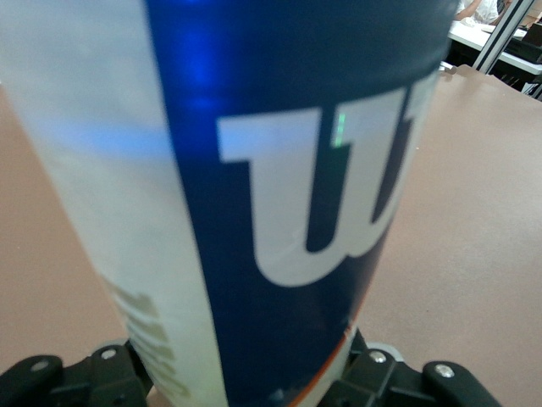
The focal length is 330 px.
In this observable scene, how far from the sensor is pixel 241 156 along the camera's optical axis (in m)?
0.058

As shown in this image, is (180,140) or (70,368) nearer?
(180,140)

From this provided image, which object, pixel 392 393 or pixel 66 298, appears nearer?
pixel 392 393

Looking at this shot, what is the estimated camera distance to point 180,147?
57 millimetres

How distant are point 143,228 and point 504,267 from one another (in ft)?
1.212

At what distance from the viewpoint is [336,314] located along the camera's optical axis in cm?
9.6

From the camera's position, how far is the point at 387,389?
9.5 centimetres

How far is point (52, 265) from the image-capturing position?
0.223 m

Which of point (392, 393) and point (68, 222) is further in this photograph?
point (68, 222)

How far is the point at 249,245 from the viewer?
0.220 ft

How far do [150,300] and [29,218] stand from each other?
22.8cm

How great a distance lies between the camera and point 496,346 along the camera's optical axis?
0.253 m

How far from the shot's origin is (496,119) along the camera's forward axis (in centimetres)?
67.9

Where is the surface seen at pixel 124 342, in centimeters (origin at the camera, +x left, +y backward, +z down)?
(5.5, -12.1, 5.0)

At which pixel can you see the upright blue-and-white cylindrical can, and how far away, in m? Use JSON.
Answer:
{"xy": [279, 195], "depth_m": 0.062}

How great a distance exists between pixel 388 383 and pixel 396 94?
0.274ft

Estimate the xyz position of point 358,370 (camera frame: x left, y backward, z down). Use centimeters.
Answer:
(-2.7, -10.4, 5.2)
